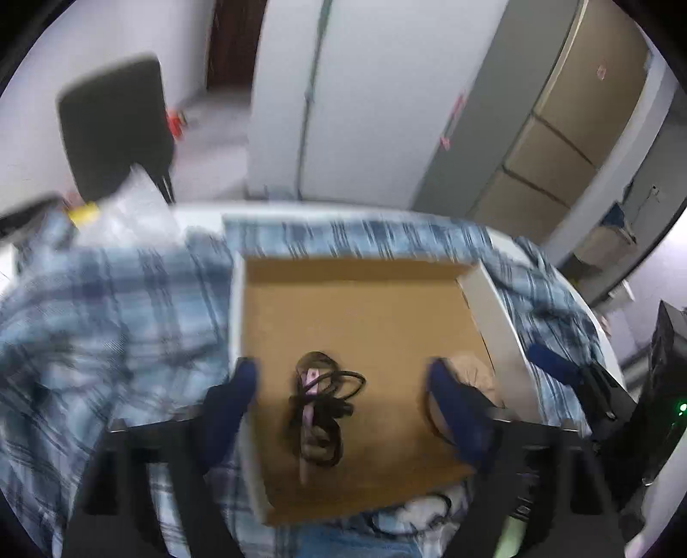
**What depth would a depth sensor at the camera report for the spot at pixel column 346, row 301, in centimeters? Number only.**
23

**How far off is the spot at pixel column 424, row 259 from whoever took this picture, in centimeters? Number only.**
24

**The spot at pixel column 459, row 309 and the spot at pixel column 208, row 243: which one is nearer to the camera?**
spot at pixel column 208, row 243

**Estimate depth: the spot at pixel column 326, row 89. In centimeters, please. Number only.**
89

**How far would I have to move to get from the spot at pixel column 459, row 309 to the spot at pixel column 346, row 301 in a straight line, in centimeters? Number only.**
13

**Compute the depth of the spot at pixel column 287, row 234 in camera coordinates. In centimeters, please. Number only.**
26

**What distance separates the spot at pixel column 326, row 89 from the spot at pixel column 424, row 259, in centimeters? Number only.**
106

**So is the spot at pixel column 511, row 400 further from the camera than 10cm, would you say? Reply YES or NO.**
YES

